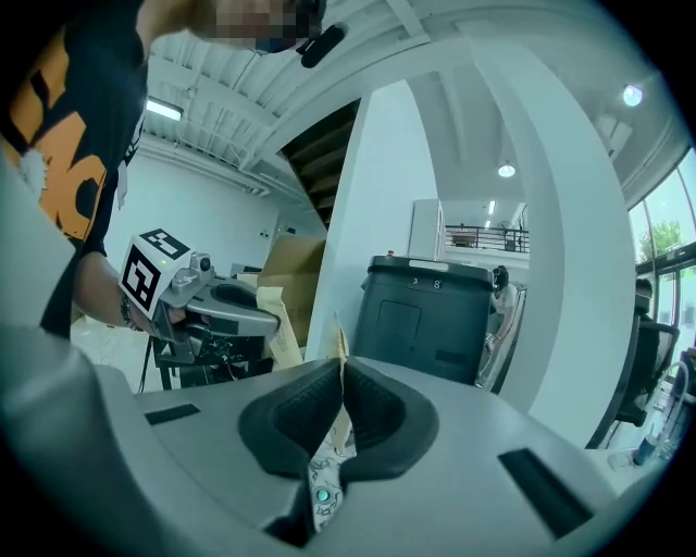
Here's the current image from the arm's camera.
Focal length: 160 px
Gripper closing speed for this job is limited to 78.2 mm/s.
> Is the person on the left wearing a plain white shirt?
No, it's black and orange.
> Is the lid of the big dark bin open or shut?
Shut.
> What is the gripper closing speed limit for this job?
78.2 mm/s
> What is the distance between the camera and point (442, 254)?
1.88 meters
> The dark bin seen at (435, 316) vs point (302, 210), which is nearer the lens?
the dark bin seen at (435, 316)
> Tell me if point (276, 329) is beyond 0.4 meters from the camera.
no
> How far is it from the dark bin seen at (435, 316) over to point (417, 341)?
0.11 meters
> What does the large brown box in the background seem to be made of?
It seems to be made of cardboard.
